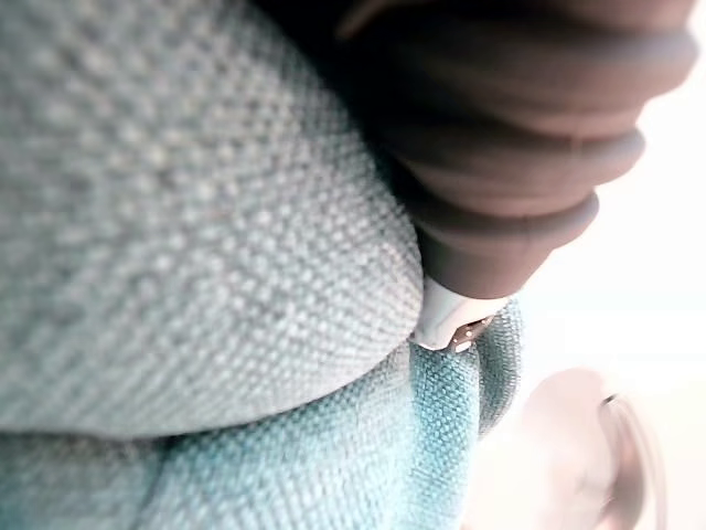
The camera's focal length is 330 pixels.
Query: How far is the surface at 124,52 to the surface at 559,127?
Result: distance from the surface at 124,52 to the surface at 559,127 is roughly 0.061 m
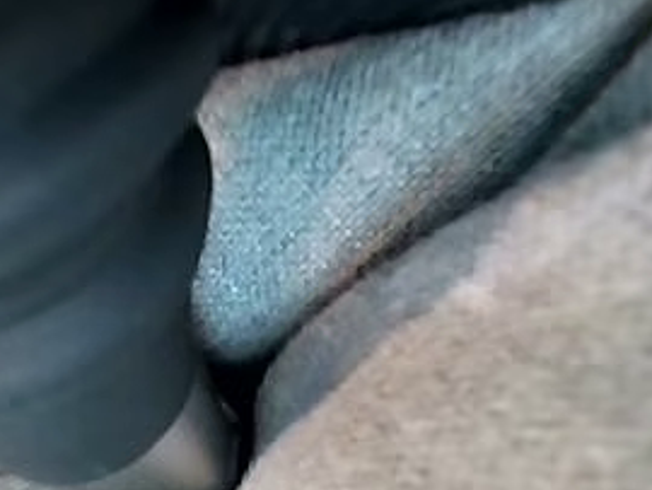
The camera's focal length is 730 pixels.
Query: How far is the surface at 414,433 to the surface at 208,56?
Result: distance from the surface at 414,433 to the surface at 208,56 is roughly 0.035 m
